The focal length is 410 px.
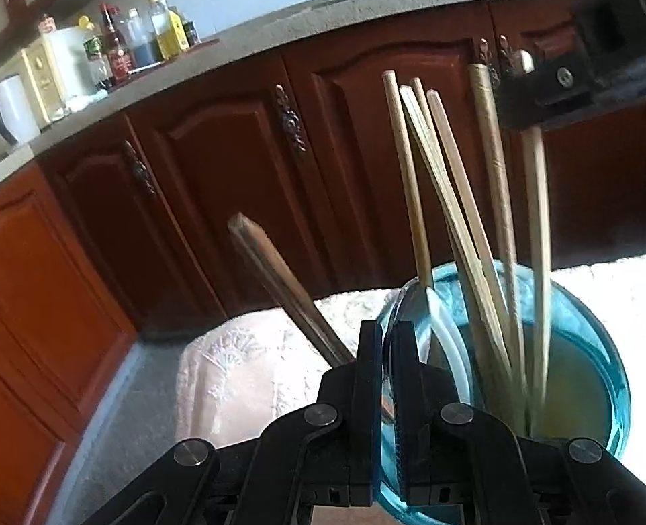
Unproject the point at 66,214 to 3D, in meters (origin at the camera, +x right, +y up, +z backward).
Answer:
(-0.760, 0.125, -1.041)

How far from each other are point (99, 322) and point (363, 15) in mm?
1103

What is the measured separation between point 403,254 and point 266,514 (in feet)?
2.96

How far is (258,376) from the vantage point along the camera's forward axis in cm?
30.9

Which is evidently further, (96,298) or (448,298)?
(96,298)

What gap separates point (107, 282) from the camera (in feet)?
3.85

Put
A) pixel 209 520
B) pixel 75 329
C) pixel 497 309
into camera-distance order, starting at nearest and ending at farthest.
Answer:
pixel 209 520, pixel 497 309, pixel 75 329

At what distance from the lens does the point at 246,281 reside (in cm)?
106.6

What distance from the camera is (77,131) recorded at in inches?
34.50

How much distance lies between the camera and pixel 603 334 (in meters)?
0.14

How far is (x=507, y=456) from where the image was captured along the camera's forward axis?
6.4 centimetres

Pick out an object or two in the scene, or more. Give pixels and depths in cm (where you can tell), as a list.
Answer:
- blue glass cup (602, 388)
- pale chopsticks (456, 214): 16.8 cm
- spoon (395, 317)
- brown wooden handle (280, 281): 13.2 cm

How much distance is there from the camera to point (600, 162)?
70.7 centimetres

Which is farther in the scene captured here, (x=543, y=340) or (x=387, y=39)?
(x=387, y=39)

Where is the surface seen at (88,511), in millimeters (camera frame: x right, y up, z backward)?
(-657, -670, -839)

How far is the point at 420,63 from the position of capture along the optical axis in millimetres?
677

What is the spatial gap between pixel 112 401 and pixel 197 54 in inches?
40.06

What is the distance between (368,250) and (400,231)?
8.9 centimetres
